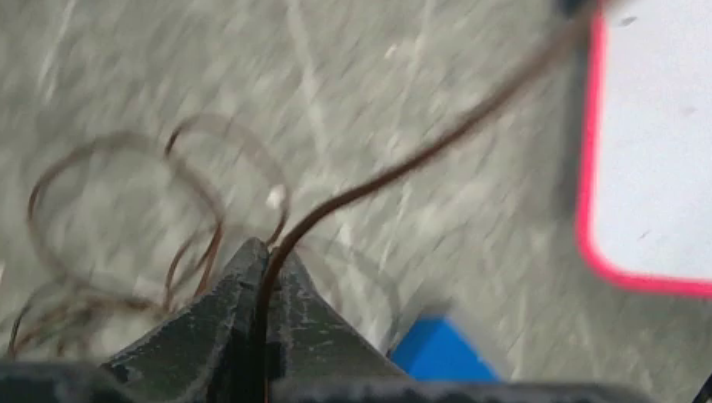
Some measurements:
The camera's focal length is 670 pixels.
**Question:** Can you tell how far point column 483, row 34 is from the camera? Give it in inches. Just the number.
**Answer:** 14.1

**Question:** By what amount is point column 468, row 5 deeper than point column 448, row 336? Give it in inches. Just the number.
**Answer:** 3.0

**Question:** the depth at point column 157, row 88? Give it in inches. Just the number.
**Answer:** 10.1

